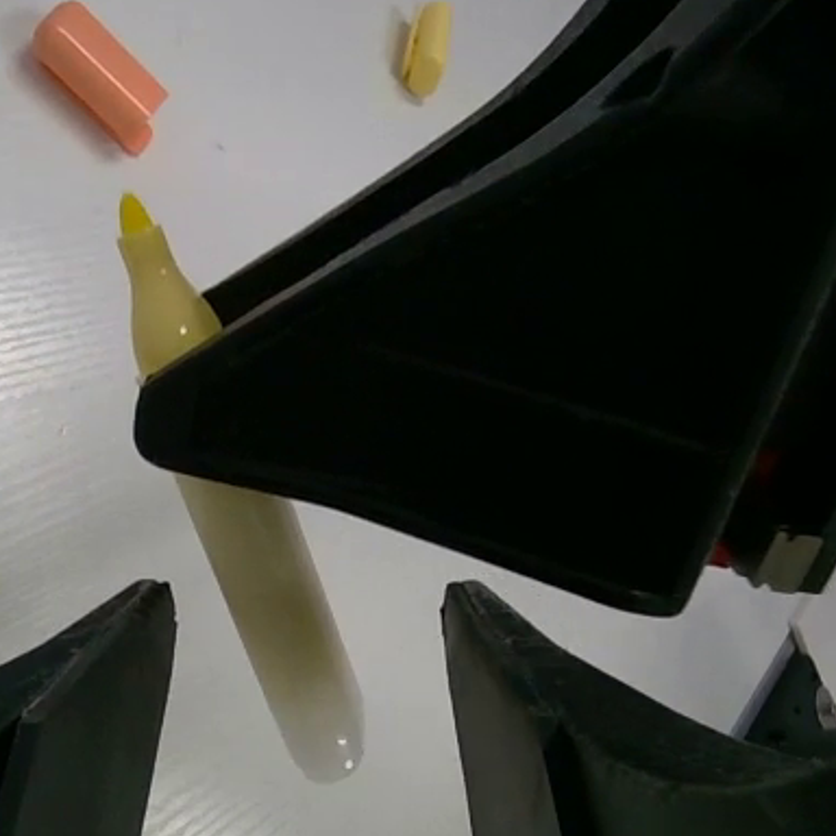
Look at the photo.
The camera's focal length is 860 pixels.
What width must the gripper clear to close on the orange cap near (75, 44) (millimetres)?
That'd be about 21 millimetres.

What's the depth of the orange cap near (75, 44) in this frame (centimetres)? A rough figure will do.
25 centimetres, roughly.

